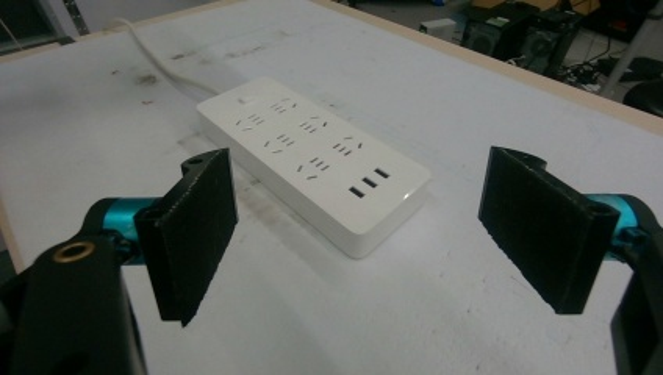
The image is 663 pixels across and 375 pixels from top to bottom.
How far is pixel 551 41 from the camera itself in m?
1.492

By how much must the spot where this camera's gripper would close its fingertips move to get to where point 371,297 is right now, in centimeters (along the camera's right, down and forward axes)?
(1.7, 6.5, 10.7)

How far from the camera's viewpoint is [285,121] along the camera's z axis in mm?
306

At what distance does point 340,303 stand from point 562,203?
165 millimetres

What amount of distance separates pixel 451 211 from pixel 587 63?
2089mm

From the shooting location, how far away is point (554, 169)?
12.05 inches

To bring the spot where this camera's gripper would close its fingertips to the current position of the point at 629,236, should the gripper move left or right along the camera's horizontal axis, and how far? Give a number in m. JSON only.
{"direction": "right", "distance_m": 0.056}

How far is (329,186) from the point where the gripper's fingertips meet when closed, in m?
0.137

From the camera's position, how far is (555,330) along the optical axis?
206mm

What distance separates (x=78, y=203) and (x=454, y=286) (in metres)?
0.296

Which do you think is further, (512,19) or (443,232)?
(512,19)

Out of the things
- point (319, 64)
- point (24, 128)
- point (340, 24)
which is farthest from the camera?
point (340, 24)

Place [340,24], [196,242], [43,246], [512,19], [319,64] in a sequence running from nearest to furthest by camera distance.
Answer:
[196,242] < [43,246] < [319,64] < [340,24] < [512,19]

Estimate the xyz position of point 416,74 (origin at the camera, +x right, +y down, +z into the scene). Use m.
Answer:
(0.109, -0.144, 0.432)

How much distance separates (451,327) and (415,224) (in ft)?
0.262

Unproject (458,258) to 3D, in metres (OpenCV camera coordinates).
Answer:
(0.091, 0.051, 0.241)

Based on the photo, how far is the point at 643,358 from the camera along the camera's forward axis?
5.8 cm

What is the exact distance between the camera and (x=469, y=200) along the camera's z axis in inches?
11.00

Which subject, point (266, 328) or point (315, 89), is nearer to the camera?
point (266, 328)

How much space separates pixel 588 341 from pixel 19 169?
1.502 ft

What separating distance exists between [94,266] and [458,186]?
27.6 cm

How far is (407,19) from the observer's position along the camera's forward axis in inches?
94.44

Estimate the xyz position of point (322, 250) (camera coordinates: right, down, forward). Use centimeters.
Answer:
(-0.6, 4.6, 24.5)

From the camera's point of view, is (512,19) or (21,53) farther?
(512,19)

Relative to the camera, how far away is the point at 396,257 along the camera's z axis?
0.242 meters

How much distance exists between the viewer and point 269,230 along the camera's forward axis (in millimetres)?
257

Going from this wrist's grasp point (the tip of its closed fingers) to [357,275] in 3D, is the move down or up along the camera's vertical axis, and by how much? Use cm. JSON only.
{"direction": "down", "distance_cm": 5.4}
